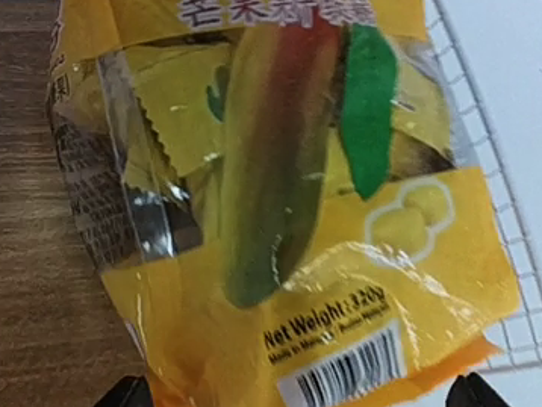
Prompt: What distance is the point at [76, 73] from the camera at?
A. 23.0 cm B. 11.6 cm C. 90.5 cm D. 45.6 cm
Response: B

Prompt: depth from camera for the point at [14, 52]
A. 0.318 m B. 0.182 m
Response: B

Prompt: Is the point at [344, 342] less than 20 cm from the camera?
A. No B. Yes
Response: B

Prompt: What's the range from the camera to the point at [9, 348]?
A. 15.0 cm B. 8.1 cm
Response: A

